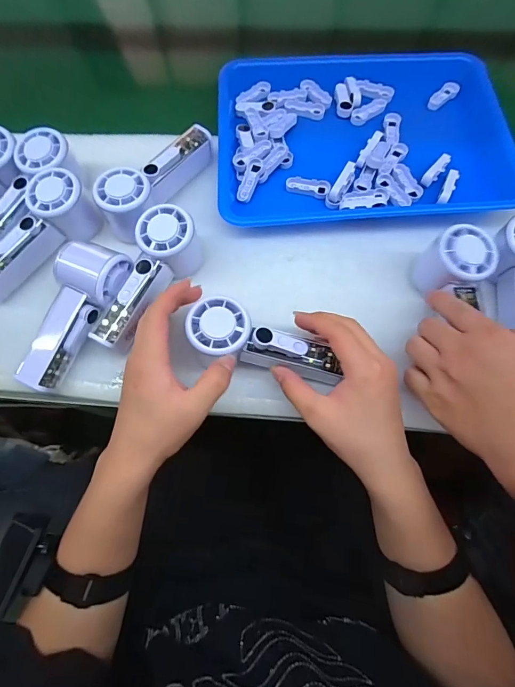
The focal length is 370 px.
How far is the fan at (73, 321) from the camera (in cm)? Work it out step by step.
Endpoints: (104, 247), (21, 382)
Physical size ≈ 15.5 cm
Apparent size = sqrt((104 - 21)^2 + (382 - 247)^2) = 158 px
Depth = focal length * physical size / apparent size = 370 * 15.5 / 158 = 36.3 cm
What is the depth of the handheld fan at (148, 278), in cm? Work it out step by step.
Endpoints: (182, 208), (120, 351)
Physical size ≈ 15.7 cm
Apparent size = sqrt((182 - 120)^2 + (351 - 208)^2) = 156 px
Depth = focal length * physical size / apparent size = 370 * 15.7 / 156 = 37.2 cm
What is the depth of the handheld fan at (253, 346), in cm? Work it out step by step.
Endpoints: (184, 323), (337, 360)
Physical size ≈ 14.6 cm
Apparent size = sqrt((337 - 184)^2 + (360 - 323)^2) = 157 px
Depth = focal length * physical size / apparent size = 370 * 14.6 / 157 = 34.4 cm
